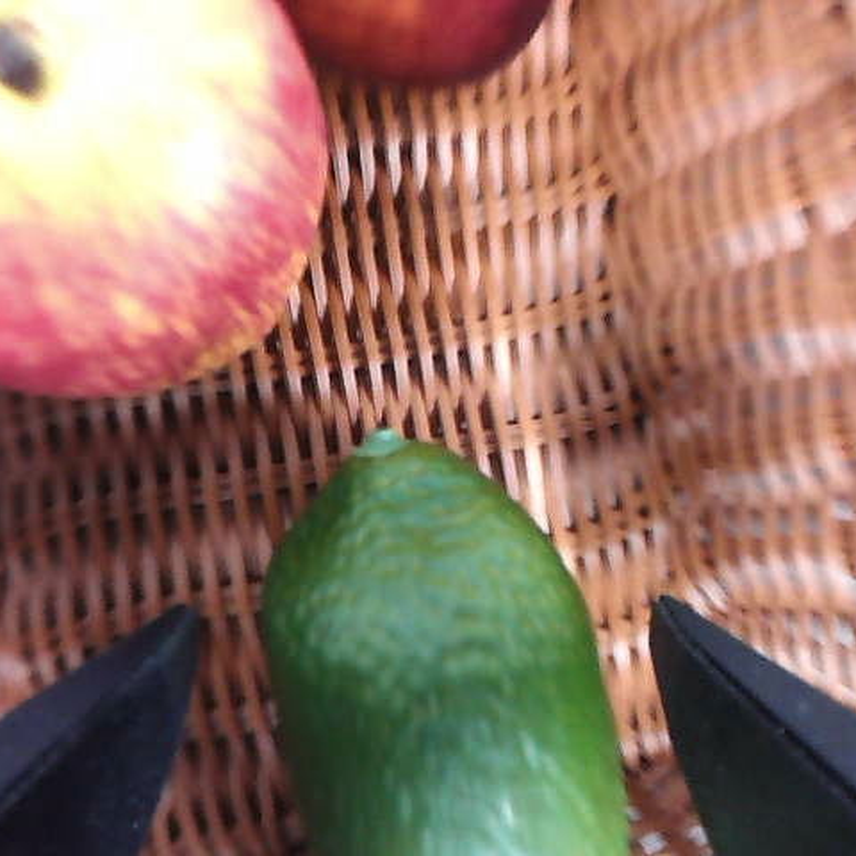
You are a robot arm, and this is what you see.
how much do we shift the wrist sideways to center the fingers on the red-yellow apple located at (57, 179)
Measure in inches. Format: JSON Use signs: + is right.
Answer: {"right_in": -1.7}
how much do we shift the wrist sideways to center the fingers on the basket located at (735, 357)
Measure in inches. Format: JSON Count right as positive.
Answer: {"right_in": 2.2}
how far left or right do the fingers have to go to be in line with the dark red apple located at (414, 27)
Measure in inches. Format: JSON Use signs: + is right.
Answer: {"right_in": -0.1}
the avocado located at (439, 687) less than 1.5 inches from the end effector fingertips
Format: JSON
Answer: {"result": true}
